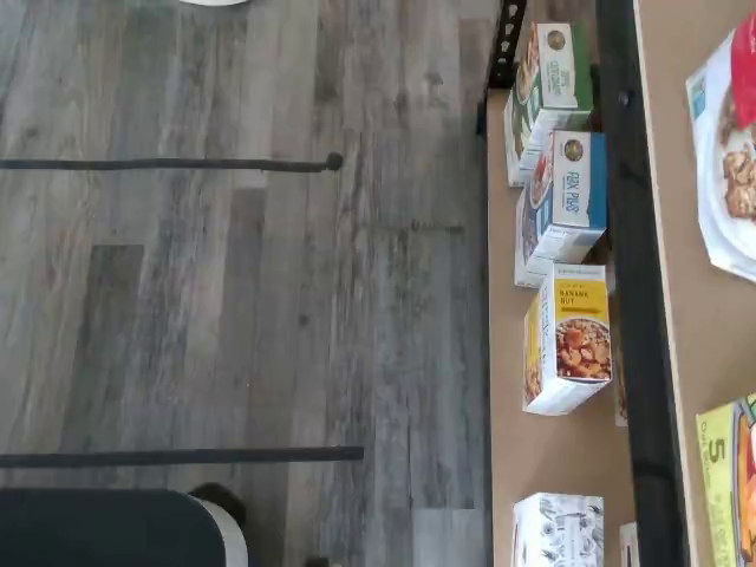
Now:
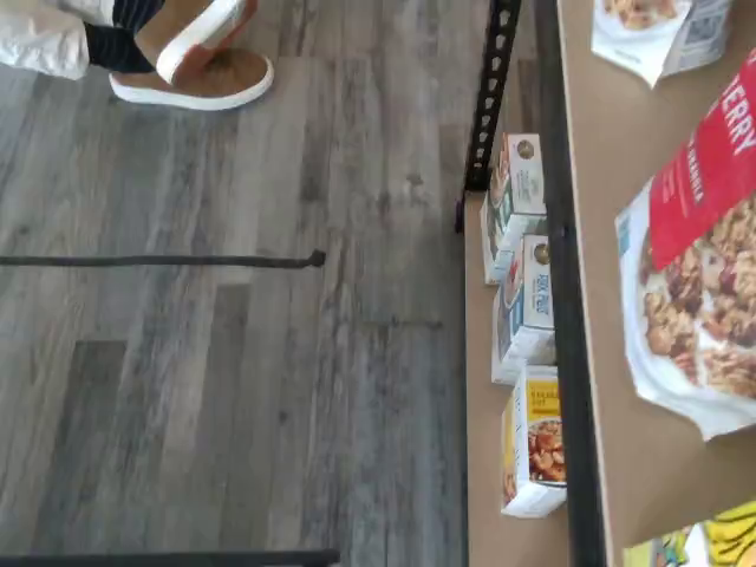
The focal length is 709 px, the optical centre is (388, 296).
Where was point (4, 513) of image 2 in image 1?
[30, 414]
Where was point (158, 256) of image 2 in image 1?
[171, 160]
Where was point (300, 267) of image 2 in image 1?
[317, 171]
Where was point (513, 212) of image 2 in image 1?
[542, 106]
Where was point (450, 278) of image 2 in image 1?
[470, 181]
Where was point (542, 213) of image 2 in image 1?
[573, 107]
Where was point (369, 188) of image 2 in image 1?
[385, 88]
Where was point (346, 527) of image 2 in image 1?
[369, 426]
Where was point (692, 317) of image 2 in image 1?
out of view
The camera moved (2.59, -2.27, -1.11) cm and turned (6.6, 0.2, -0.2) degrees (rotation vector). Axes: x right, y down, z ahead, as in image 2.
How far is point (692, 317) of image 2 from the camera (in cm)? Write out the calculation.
Match in image 1: out of view, so can't triangulate
Estimated depth ~ 27.7 cm
